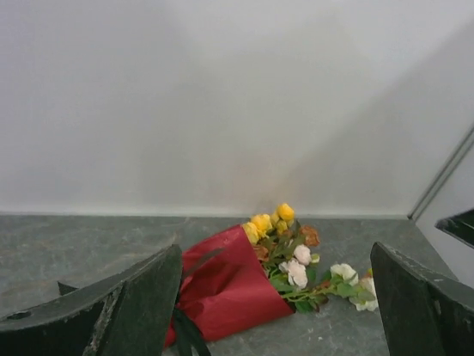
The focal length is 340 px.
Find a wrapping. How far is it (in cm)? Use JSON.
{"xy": [229, 297], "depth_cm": 58.3}
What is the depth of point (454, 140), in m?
0.97
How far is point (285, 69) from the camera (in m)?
0.68
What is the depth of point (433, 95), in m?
0.84
